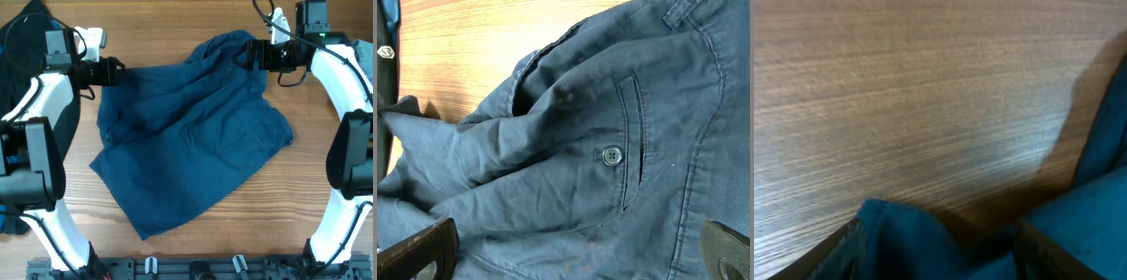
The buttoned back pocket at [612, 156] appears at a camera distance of 7.8 inches.
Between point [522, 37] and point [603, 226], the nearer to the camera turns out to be point [603, 226].
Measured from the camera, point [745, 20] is 5.9 inches away.
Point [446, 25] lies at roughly 14.6 inches from the camera.
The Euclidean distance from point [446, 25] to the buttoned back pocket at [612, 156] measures 12.7 inches.
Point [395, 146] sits 17.1 inches from the camera.
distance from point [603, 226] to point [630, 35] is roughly 5.9 inches
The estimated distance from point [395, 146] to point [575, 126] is 14.3 inches.
